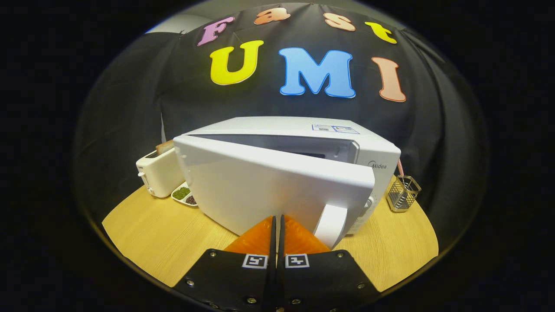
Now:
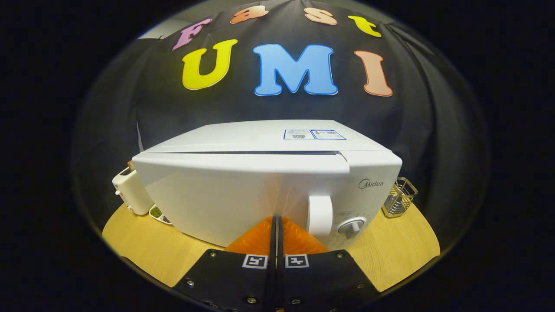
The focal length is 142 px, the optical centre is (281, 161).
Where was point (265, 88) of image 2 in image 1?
[290, 88]
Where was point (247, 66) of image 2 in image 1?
[273, 66]
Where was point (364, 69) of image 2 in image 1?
[380, 75]
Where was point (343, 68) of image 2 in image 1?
[361, 73]
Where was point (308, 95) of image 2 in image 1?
[329, 97]
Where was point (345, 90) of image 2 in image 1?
[362, 94]
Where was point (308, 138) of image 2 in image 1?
[331, 131]
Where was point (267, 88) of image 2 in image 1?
[291, 88]
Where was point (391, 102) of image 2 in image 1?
[405, 107]
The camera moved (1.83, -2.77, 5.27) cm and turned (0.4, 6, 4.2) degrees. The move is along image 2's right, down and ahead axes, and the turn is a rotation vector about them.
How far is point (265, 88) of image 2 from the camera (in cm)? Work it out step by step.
Same point in image 1: (290, 88)
Lens distortion: too large to triangulate
Depth by eye ≈ 49.9 cm
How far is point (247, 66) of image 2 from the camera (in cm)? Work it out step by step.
Same point in image 1: (273, 66)
Lens distortion: too large to triangulate
Depth by eye ≈ 45.5 cm
